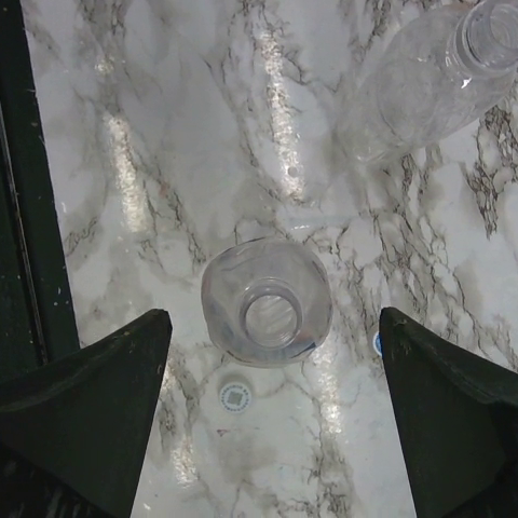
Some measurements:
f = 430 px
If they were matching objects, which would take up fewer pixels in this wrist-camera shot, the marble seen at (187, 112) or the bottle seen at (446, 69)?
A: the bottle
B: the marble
B: the marble
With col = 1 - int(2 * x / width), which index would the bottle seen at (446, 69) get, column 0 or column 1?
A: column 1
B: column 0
B: column 0
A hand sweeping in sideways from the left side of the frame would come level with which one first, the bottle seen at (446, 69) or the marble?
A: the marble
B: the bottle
A: the marble
